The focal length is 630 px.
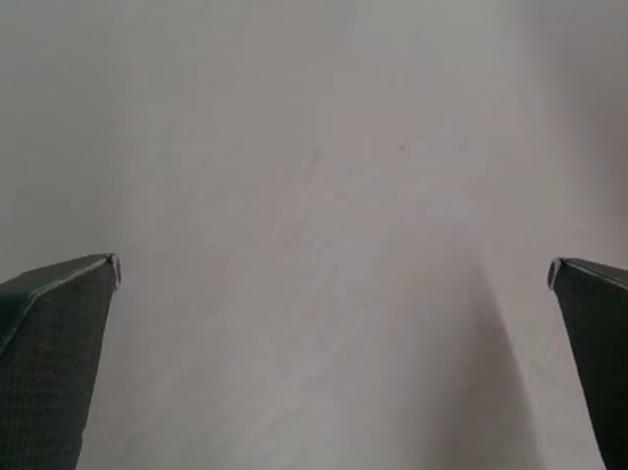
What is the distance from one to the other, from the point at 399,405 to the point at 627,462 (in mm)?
38

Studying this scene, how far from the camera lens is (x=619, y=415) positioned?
0.265ft

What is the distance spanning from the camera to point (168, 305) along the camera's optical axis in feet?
0.356

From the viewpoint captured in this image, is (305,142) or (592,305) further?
(305,142)

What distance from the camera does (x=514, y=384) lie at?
0.372 feet

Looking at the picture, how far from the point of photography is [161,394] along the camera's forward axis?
0.331 ft

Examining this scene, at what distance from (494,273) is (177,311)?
61mm

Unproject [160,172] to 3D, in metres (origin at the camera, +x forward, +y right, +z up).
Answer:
(0.121, -0.030, 0.012)

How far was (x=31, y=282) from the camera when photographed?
0.254 feet

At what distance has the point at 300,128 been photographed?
133 millimetres

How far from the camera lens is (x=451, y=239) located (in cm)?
12.6

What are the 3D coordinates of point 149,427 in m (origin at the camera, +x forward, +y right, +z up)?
(0.098, -0.026, -0.030)

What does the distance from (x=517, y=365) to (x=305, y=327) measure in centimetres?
4.0

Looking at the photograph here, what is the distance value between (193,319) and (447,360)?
4.6 centimetres

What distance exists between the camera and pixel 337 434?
0.104m

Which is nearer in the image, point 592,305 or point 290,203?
point 592,305

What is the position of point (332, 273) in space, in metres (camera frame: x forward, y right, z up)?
(0.118, 0.003, -0.007)

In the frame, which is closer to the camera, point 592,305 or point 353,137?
point 592,305

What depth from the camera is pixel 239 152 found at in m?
0.128

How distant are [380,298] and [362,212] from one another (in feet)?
0.062
